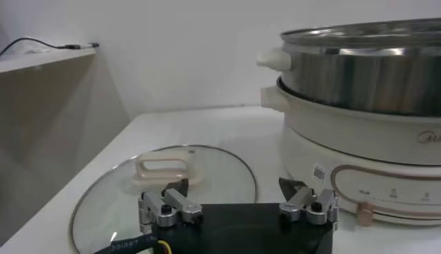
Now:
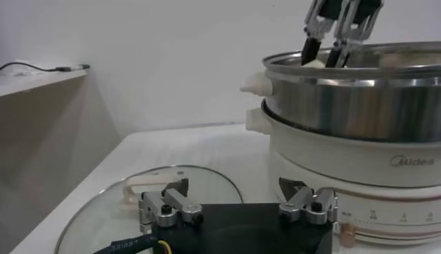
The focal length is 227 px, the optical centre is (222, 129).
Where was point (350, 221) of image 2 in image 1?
[368, 199]
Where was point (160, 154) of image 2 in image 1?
[171, 133]
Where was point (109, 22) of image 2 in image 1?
out of view
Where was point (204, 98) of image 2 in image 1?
[215, 78]
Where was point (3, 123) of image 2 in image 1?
[16, 102]
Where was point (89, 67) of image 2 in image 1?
[98, 45]
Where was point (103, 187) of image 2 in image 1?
[114, 164]
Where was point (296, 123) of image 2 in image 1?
[315, 97]
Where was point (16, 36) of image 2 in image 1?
[25, 13]
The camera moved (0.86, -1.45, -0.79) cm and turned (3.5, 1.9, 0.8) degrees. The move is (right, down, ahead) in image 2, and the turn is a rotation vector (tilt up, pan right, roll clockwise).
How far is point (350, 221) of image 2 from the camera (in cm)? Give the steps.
In image 1: (368, 199)
Lens distortion: small
With the camera's turn undone = (368, 199) rotated by (-3.5, -1.9, -0.8) degrees = (361, 211)
Disparity in x = 361 - 350 = 11 px
Pixels from centre = 361 - 222 = 139 px
Depth = (focal length · move right - pixels from centre · move ahead) / disparity = (227 · 0.86 - 139 · (-0.79)) / 11 = (195.22 - (-109.81)) / 11 = 305.03 / 11 = 27.7 cm
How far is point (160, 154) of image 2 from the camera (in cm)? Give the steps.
In image 1: (171, 133)
Lens distortion: small
With the camera's turn undone = (171, 133) rotated by (-3.5, -1.9, -0.8) degrees = (163, 148)
Disparity in y = 148 - 154 = -6 px, too small to triangulate
Estimated depth ≈ 56.7 cm
